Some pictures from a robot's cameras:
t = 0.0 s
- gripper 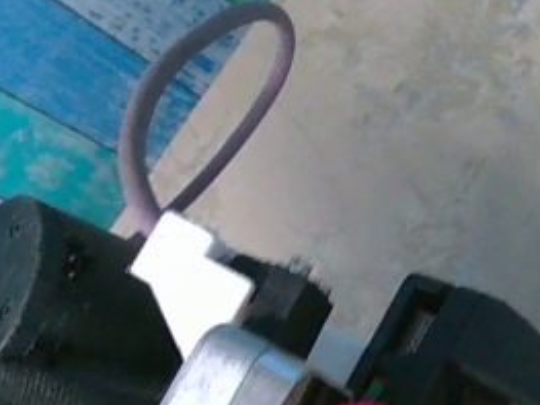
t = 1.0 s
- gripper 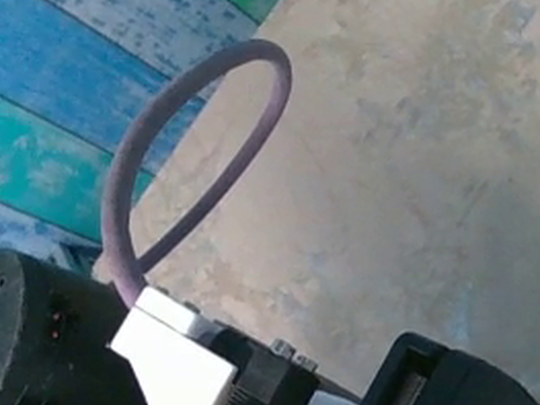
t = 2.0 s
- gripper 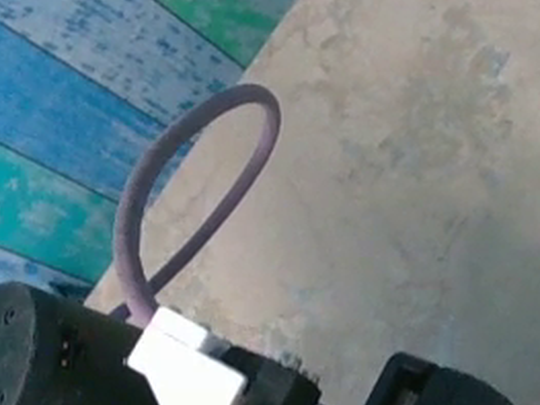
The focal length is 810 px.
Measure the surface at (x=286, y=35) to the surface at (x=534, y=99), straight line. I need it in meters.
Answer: approximately 0.251 m
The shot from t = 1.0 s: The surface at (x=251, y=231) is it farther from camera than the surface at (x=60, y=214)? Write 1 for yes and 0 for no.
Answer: 0
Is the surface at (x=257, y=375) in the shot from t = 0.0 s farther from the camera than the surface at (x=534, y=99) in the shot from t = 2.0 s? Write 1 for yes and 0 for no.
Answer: 0
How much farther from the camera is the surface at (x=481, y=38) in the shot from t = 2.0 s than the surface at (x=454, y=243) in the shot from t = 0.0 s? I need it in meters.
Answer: 0.068 m
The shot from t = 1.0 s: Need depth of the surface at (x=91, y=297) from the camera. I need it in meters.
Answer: approximately 0.229 m
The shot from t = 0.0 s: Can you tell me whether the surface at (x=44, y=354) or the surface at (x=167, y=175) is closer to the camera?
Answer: the surface at (x=44, y=354)
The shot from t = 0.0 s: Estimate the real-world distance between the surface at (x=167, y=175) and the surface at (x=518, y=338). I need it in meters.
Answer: approximately 0.482 m
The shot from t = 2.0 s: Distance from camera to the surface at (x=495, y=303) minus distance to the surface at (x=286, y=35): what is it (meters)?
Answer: approximately -0.243 m
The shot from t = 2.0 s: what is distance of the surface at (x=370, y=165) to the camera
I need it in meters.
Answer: approximately 0.509 m
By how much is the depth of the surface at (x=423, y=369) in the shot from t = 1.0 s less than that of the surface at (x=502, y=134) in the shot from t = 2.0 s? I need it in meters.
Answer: 0.250 m
